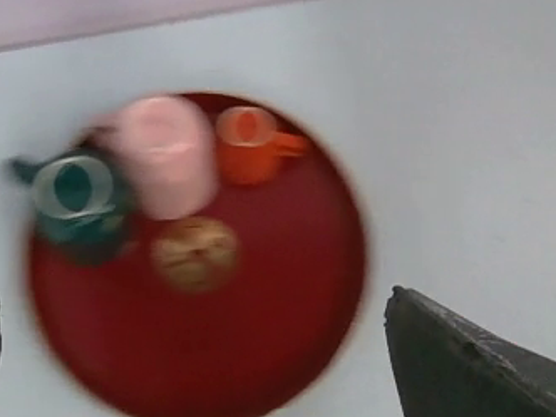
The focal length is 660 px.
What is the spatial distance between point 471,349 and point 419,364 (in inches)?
0.95

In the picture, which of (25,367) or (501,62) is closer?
(25,367)

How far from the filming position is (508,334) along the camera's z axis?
58.2cm

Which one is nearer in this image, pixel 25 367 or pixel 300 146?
pixel 25 367

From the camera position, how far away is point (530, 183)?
0.629 meters

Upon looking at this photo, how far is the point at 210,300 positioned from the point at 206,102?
187 millimetres

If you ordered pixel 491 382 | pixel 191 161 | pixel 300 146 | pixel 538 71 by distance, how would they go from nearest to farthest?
pixel 491 382, pixel 191 161, pixel 300 146, pixel 538 71

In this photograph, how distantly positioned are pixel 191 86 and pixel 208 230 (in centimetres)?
15.0

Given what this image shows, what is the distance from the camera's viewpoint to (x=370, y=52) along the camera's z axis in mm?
663

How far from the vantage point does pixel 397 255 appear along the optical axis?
1.965ft

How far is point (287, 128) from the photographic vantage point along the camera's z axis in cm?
61.1

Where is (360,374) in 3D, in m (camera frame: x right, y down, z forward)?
(0.069, 0.141, 0.563)

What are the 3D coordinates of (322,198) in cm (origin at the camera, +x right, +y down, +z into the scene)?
(3.9, -0.9, 60.8)

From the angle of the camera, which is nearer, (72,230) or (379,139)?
(72,230)

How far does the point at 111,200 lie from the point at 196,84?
202 mm

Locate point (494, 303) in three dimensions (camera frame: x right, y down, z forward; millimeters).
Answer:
(187, 83, 590)

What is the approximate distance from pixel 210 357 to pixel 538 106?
39.0 cm

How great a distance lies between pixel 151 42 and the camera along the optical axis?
0.653m

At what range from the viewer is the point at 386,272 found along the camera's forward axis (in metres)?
0.593

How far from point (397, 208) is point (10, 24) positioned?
0.413m

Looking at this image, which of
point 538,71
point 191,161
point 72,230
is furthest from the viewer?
point 538,71

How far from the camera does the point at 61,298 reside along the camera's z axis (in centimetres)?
56.3

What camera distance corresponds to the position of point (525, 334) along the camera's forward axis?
57.5 cm
